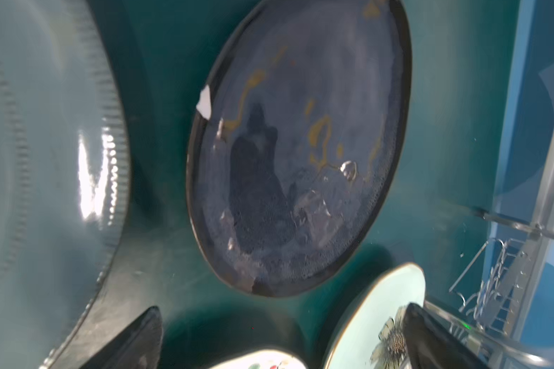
In this image, the dish rack at pixel 494,343 sits on the gripper's right.
Relative to the jaws, the side-to-side position of the cream blossom plate at pixel 369,341 is ten centimetres to the right.
The gripper, to aim squarely at the cream blossom plate at pixel 369,341, must move in the image down.
